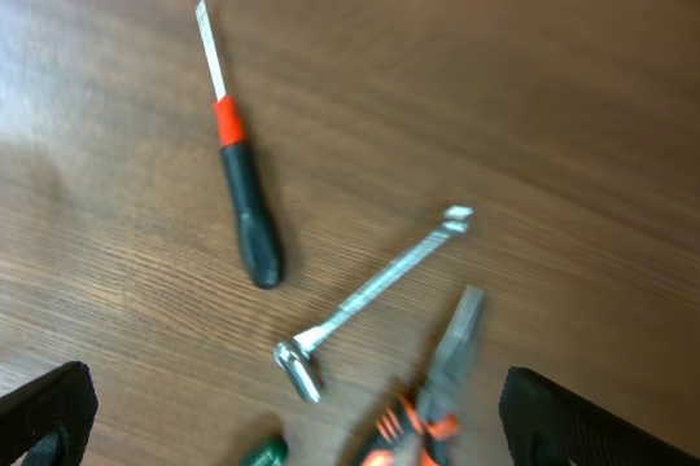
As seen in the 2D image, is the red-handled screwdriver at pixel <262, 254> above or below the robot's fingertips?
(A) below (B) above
B
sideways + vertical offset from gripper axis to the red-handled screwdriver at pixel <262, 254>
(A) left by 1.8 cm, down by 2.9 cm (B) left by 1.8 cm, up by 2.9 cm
A
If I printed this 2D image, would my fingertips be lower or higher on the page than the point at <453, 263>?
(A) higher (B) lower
B
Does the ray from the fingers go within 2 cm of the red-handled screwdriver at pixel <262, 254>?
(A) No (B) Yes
A
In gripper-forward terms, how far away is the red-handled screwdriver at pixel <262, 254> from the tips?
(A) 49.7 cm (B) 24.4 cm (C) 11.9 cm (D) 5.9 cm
C
